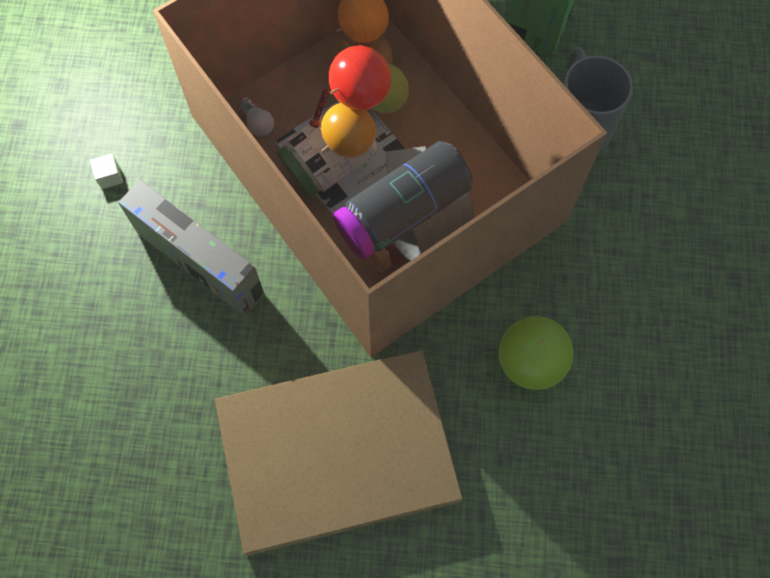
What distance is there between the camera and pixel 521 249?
1.117m

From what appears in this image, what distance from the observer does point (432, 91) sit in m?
1.206

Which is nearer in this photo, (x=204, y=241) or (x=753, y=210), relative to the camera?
(x=204, y=241)

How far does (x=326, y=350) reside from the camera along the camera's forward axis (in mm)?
1088

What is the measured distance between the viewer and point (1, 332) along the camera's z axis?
3.588ft

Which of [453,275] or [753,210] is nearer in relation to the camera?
[453,275]

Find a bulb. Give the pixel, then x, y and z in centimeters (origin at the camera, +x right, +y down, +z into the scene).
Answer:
(257, 118), at (-16.0, -21.3, 115.3)

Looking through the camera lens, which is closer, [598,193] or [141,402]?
[141,402]

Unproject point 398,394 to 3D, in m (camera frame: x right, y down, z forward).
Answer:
(0.016, 0.119, 1.040)

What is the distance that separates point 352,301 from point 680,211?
456 millimetres

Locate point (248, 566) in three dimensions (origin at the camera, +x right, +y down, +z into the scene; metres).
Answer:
(-0.149, 0.303, 1.003)

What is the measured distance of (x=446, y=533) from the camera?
101.6cm

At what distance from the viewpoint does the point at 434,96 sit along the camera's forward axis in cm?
120.3

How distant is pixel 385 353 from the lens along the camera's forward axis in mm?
1087

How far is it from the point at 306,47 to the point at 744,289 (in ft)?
2.094

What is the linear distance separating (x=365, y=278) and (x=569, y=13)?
0.452 metres

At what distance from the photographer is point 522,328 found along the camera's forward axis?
102.5 centimetres

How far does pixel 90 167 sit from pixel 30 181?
7.7cm
